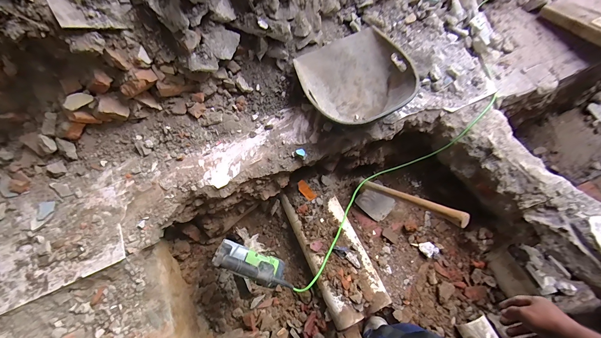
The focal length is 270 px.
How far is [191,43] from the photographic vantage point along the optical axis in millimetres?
874

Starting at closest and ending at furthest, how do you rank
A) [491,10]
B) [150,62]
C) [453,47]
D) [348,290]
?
1. [150,62]
2. [348,290]
3. [453,47]
4. [491,10]

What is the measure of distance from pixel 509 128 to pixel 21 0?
1627 mm

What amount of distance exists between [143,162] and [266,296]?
0.766 meters

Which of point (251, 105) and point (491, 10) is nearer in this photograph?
point (251, 105)

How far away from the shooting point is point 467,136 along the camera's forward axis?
3.481 ft

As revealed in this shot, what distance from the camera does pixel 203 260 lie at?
1224 mm

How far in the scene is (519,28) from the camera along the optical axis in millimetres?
1233

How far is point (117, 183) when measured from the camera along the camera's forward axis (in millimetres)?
1015

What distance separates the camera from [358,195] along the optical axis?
4.210 ft

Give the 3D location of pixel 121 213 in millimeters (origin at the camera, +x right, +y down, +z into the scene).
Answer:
(-638, 158, 958)

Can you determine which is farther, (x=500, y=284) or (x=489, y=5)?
(x=489, y=5)

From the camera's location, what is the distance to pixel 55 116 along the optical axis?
0.959 m

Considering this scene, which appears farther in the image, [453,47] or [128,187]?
[453,47]

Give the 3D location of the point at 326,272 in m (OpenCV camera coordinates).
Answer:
(0.103, 0.408, 1.063)

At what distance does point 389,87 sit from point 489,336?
1015mm

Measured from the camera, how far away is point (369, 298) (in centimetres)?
101.1

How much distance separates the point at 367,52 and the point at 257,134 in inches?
21.45

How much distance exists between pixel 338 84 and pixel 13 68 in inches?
43.15

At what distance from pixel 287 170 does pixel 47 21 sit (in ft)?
2.780

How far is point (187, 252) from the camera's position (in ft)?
3.878

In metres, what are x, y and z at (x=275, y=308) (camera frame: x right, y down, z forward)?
(-0.109, 0.610, 1.176)

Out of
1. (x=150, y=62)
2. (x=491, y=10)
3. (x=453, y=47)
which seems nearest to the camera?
(x=150, y=62)
